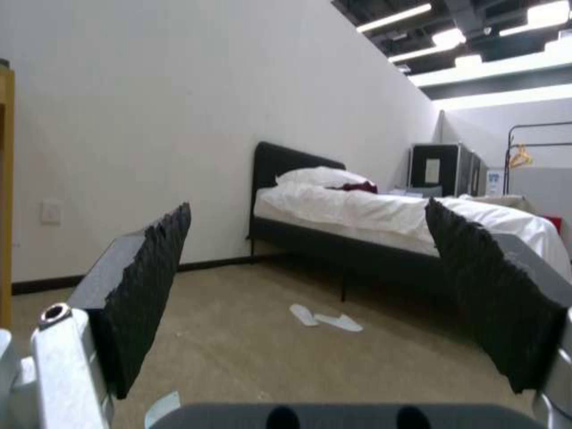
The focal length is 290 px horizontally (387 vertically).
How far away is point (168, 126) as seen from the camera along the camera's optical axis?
2.064 meters

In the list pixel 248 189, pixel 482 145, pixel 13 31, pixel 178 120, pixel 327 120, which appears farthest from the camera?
pixel 482 145

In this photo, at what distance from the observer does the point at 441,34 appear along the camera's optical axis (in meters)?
7.020

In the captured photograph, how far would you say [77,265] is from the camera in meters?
1.733

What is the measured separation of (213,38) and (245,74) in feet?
1.132

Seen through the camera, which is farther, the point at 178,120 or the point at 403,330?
the point at 178,120

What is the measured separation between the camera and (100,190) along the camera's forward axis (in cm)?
179.2

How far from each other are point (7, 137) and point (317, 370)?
55.85 inches

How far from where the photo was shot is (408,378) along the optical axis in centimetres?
121.7

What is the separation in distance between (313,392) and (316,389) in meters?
0.026

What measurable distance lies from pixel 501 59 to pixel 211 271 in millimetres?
7882

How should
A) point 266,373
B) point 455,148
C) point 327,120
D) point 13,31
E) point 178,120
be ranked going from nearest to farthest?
point 266,373
point 13,31
point 178,120
point 327,120
point 455,148

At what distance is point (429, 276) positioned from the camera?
160.8 centimetres

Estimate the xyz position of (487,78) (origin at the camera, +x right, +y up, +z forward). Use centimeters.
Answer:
(475.1, 239.7, 676.6)

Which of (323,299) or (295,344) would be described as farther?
(323,299)

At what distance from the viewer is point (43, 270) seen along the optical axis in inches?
63.64

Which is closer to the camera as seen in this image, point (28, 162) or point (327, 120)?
point (28, 162)

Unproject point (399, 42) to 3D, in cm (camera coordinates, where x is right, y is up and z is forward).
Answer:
(298.6, 340.5, 756.7)

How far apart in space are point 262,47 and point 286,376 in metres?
2.190

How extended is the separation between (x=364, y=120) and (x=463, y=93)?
15.376ft

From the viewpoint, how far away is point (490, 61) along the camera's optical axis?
22.734ft

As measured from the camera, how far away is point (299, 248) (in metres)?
2.285

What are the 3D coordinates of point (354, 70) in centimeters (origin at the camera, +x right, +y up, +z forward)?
(87.8, 137.9, 368.5)
